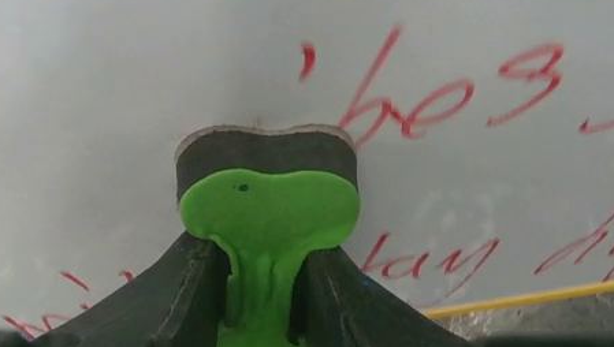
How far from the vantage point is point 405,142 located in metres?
0.13

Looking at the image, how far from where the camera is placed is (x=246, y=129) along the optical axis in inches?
4.74

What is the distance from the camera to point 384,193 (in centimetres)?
14.5

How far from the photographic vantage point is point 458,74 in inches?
4.60

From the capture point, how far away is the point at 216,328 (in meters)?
0.13

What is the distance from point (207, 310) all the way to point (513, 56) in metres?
0.08

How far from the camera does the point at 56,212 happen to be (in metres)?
0.14

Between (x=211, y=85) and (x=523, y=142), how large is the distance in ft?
0.24

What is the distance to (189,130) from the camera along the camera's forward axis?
12.0cm

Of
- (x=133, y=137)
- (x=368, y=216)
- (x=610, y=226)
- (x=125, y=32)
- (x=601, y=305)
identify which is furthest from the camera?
(x=601, y=305)

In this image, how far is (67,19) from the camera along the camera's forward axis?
9.6 cm

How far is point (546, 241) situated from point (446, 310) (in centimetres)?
4.8

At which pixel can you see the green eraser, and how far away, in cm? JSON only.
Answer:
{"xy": [267, 197], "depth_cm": 11.6}

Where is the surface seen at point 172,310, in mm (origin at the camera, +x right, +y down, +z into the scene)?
(-20, 20, 87)

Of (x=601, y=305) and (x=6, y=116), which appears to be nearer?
(x=6, y=116)

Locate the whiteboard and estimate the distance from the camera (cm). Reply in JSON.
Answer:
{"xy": [41, 19], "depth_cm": 9.5}

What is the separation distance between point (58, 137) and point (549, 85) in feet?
0.33

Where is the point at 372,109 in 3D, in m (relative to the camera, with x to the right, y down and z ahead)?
(0.013, -0.013, 0.121)

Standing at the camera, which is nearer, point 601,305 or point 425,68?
point 425,68
